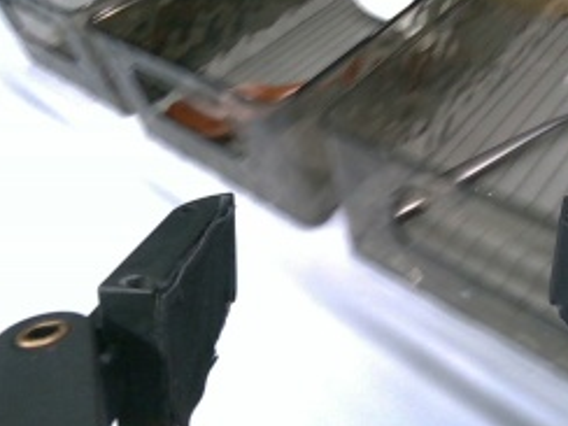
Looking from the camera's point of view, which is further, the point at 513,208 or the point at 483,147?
the point at 483,147

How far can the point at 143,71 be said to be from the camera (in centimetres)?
26.4

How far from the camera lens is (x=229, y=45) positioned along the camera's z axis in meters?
0.36

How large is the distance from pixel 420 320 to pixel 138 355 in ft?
0.50

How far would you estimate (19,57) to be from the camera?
44.8cm

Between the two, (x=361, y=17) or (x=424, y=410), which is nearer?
(x=424, y=410)

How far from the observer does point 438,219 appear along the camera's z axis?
16.5 centimetres

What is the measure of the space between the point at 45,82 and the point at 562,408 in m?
0.41

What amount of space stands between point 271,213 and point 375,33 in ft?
0.33

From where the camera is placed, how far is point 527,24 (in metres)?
0.29

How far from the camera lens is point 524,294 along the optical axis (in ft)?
0.52

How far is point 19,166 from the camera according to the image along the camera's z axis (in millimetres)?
338

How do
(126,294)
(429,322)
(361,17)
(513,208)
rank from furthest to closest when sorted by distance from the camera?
(361,17) > (429,322) > (513,208) > (126,294)

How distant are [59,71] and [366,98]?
0.28m

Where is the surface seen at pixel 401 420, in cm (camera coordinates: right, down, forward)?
(4.1, 7.2, 17.6)

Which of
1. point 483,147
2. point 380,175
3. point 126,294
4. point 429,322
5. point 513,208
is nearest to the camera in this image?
point 126,294

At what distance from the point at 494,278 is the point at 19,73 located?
16.05 inches

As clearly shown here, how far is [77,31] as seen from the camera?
308 millimetres

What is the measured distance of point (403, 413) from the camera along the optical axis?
17.7 cm

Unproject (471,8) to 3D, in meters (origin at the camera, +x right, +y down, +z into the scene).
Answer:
(0.096, -0.106, 0.246)

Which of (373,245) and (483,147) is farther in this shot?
(483,147)

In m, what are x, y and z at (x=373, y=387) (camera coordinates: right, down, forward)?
(0.034, 0.064, 0.187)

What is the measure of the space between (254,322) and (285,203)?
5.9cm
